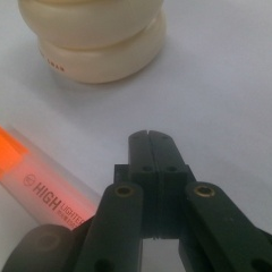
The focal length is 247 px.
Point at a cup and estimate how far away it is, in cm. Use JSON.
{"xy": [95, 39], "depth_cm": 15.1}
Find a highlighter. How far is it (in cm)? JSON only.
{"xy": [27, 175], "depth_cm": 14.1}
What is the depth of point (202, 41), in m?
0.203
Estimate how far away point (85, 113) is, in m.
0.177
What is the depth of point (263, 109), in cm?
16.2
